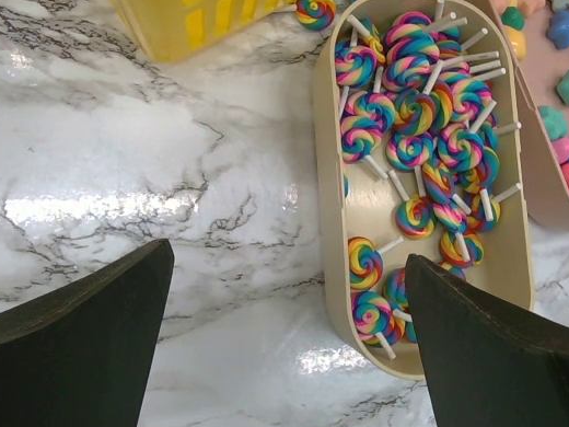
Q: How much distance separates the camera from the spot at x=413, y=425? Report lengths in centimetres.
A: About 23.9 centimetres from the camera.
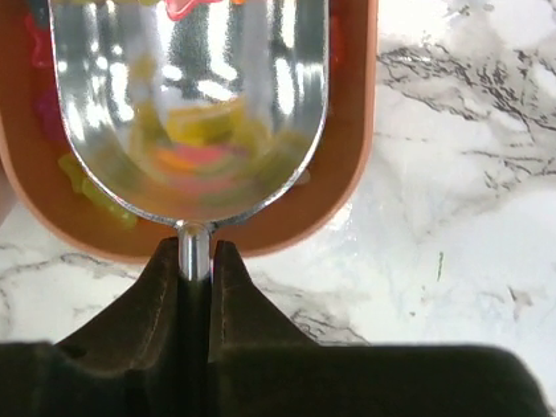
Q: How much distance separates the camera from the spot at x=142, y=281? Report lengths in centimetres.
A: About 10.5 centimetres from the camera.
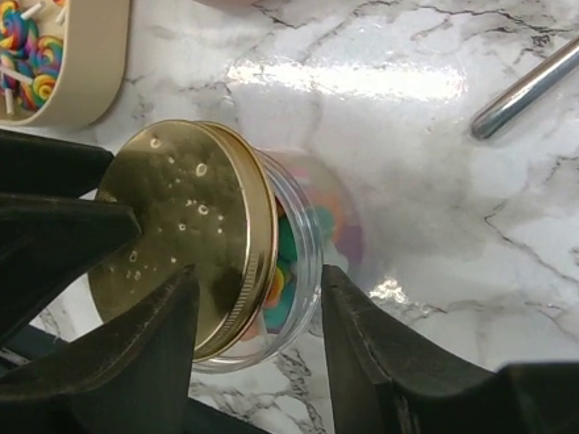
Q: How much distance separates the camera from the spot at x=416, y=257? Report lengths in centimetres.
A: About 20.9 centimetres from the camera.
